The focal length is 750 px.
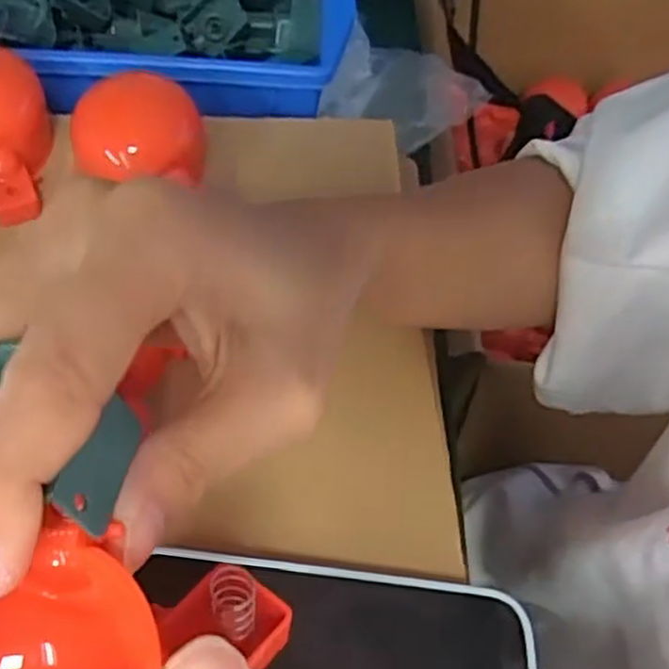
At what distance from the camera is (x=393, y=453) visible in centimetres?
30.8

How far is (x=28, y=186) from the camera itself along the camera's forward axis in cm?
33.9

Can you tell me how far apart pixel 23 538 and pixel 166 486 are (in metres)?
0.035

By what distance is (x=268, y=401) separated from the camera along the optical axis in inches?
6.07

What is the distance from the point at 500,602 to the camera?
27.6 cm

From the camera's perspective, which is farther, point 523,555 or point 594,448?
point 594,448

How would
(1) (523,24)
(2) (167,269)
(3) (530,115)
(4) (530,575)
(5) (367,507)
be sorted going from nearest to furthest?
(2) (167,269), (5) (367,507), (4) (530,575), (3) (530,115), (1) (523,24)

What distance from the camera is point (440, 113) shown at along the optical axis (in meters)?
0.511

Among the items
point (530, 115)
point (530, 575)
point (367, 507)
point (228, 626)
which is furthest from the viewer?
point (530, 115)

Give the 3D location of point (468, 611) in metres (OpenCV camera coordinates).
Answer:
(0.048, 0.102, 0.272)

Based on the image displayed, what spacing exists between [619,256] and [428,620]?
0.472 feet

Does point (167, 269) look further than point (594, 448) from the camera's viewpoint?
No

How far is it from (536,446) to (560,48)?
413mm

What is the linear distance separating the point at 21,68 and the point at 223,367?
262 millimetres

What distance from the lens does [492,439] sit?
0.531 meters

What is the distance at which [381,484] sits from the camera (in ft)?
0.985

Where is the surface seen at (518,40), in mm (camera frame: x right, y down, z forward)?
(155, -254, 768)

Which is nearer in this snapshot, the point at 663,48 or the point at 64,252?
the point at 64,252

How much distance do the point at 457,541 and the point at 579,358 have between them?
101 mm

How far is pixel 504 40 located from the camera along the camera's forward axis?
2.507ft

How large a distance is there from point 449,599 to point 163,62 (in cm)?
28.2

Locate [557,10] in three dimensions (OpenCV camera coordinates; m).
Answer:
(0.183, -0.272, 0.756)

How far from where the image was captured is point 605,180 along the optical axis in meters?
0.300
